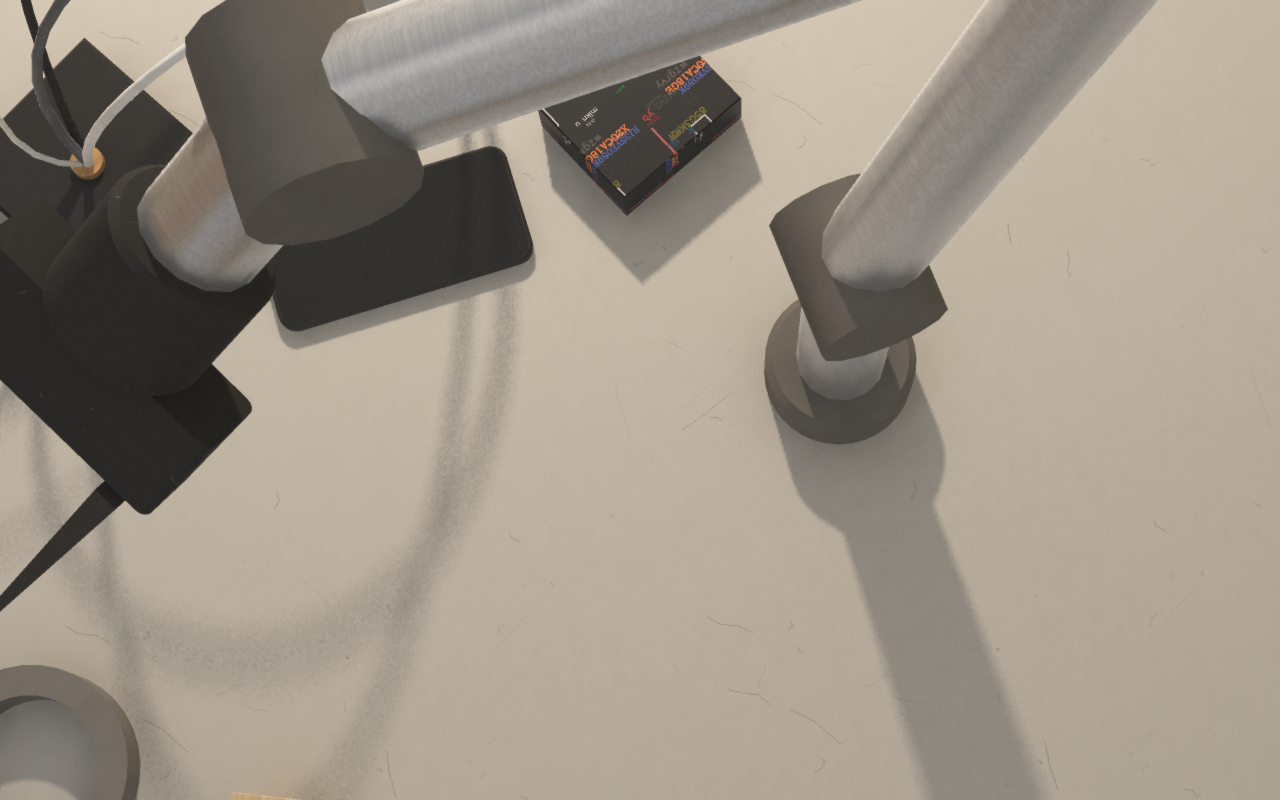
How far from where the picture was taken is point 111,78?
1.174 m

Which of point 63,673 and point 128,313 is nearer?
point 128,313

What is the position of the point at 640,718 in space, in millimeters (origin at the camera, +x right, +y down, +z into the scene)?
(0, 166, 1103)

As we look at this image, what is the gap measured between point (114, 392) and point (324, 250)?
414 millimetres

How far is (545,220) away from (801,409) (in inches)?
7.25

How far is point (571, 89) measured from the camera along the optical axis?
66.1cm

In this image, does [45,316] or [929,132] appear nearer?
[45,316]

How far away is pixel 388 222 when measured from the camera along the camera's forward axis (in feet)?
3.823

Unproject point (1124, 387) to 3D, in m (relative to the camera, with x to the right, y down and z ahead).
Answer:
(0.259, -0.007, 1.134)

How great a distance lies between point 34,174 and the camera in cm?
116.3

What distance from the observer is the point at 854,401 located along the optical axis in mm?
1102

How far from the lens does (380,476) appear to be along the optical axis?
114.0cm

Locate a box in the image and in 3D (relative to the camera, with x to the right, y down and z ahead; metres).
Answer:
[644, 127], at (0.002, -0.148, 1.149)

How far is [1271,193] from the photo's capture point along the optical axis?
115.6 centimetres

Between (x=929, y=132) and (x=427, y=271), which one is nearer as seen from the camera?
(x=929, y=132)

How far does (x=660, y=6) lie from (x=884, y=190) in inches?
9.39

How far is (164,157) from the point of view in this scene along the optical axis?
45.73 inches

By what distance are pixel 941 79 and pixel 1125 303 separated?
1.290 ft
